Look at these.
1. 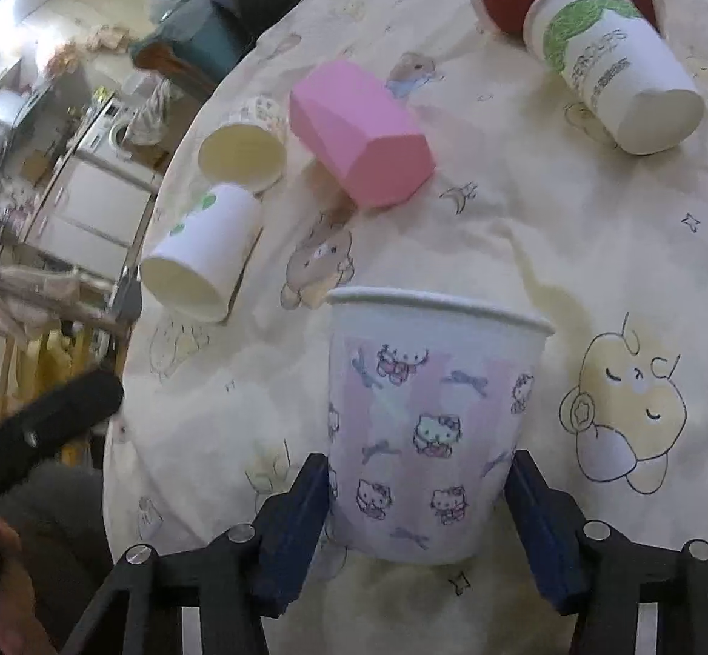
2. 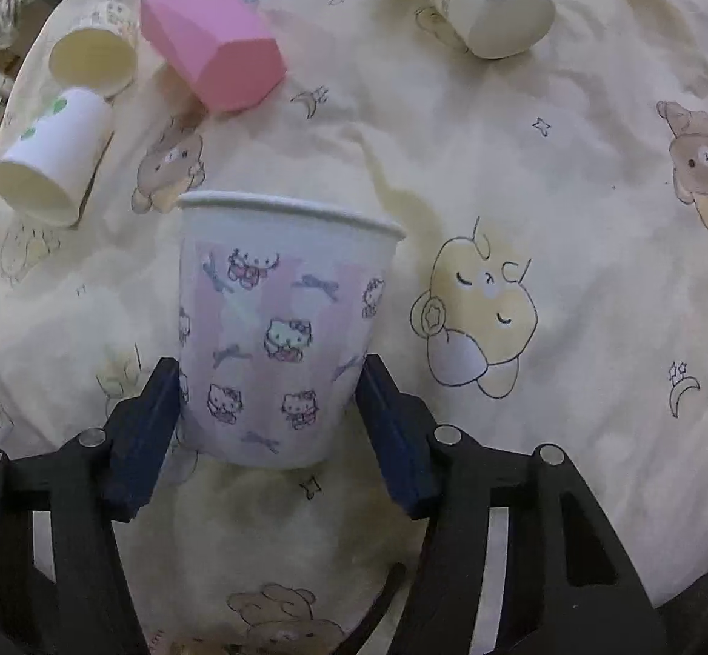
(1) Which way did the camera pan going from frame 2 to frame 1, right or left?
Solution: left
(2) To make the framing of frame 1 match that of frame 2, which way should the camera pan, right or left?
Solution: right
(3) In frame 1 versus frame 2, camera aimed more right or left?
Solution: left
